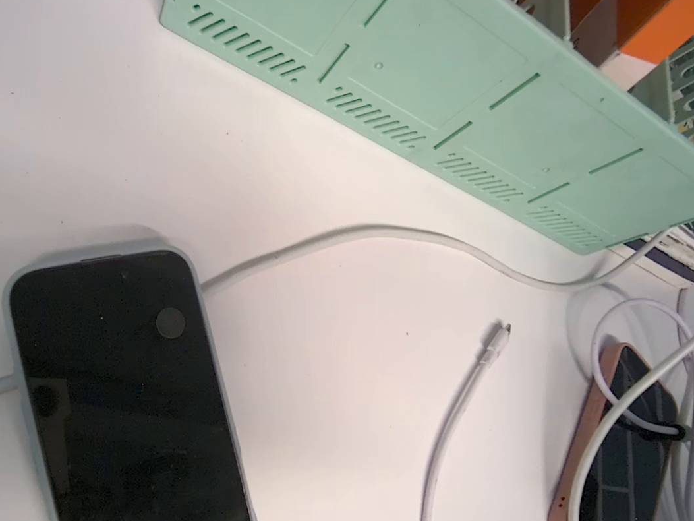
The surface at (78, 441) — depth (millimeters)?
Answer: Roughly 131 mm
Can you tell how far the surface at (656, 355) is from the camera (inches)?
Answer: Roughly 15.6 in
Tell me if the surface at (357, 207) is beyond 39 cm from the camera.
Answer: No
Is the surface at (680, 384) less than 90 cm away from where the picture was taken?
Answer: Yes
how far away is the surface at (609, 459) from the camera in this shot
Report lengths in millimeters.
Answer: Roughly 310 mm
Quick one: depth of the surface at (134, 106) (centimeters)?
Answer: Roughly 19.3 cm
